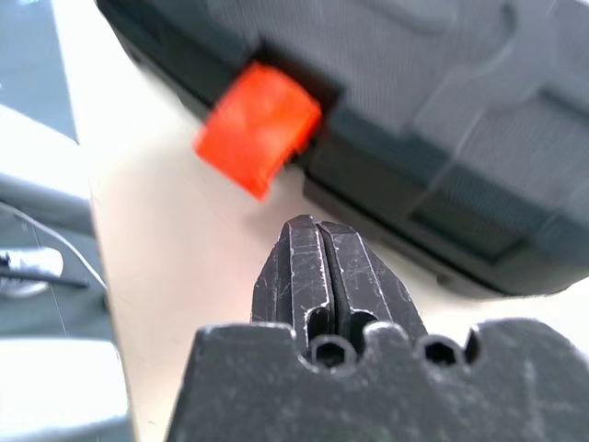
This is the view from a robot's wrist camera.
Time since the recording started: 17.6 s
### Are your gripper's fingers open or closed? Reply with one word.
Closed

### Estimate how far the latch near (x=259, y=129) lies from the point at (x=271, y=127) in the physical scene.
0.4 cm

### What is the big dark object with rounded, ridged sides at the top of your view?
A hard plastic case

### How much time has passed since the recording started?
17.6 s

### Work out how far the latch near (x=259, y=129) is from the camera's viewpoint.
11.3 cm

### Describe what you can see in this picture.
Your dark gripper, with its scuffed fingers together, is over a pale tabletop in front of a dark plastic case with a bright orange-red latch, with a blurry floor off to the left.

